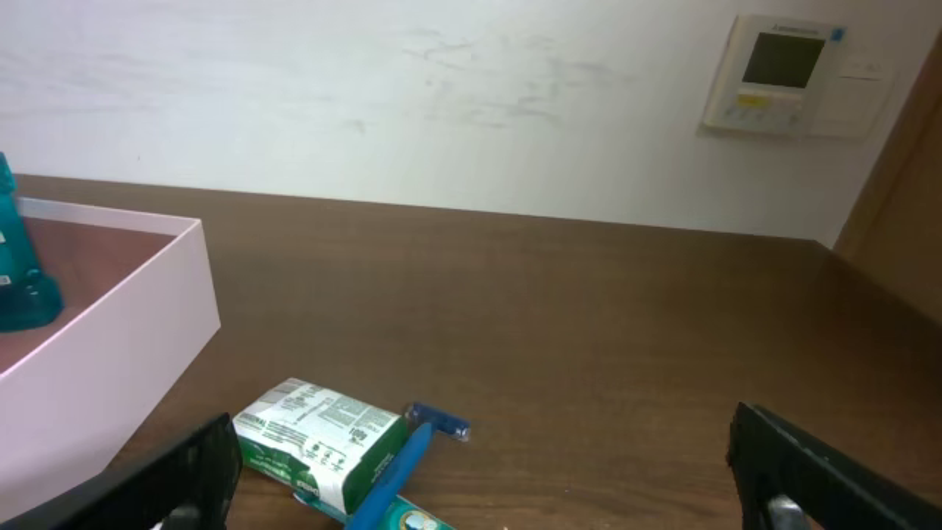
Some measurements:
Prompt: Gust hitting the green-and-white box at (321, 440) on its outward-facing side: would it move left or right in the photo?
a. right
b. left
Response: a. right

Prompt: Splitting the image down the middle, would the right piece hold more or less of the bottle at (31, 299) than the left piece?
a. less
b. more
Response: a. less

